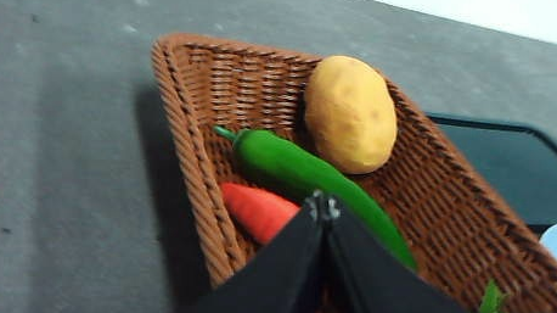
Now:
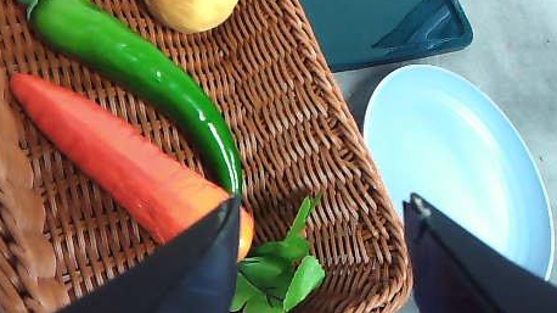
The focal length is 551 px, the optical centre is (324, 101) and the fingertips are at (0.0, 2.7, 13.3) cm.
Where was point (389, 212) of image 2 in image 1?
out of view
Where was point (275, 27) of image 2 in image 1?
[431, 163]
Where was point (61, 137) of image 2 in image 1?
[256, 222]
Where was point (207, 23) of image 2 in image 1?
[370, 156]
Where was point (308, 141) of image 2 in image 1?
[482, 254]
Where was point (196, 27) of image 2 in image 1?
[361, 160]
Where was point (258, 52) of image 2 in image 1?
[418, 188]
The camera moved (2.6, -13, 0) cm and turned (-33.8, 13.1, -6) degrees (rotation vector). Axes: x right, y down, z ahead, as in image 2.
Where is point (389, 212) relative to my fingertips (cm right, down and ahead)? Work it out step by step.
Same point in image 1: out of view, so can't triangulate
Depth ≈ 30.9 cm
Right of the camera = (x − centre x) × depth ÷ focal length = (389 − 324) × 30.9 ÷ 551 = 3.6 cm
Down from the camera = (y − centre y) × depth ÷ focal length = (212 − 101) × 30.9 ÷ 551 = 6.2 cm
Offset = (right, down, depth) − fingertips = (3.6, 6.2, 30.9) − (0.0, 2.7, 13.3) = (3.6, 3.5, 17.6) cm
Between the fingers? no
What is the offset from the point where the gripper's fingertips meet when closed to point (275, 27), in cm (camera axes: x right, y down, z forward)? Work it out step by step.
Same point in image 1: (431, 163)
Lens distortion: small
With the camera's turn undone = (431, 163) rotated by (33.8, -13.1, 6) degrees = (316, -178)
Parallax in y = -178 − 27 = -205 px
Pixels from centre = -178 − 101 = -279 px
Depth = (focal length × move down − pixels from centre × move ahead) ÷ parallax = (551 × (-13) − (-279) × 0) ÷ (-205) = (-7163 − 0) ÷ (-205) = -7163 ÷ (-205) = 34.9 cm
Right of the camera = (x − centre x) × depth ÷ focal length = (275 − 324) × 34.9 ÷ 551 = -3.1 cm
Down from the camera = (y − centre y) × depth ÷ focal length = (27 − 101) × 34.9 ÷ 551 = -4.7 cm
Offset = (right, down, depth) − fingertips = (-3.1, -4.7, 34.9) − (0.0, 2.7, 13.3) = (-3.1, -7.4, 21.6) cm
Between the fingers? no
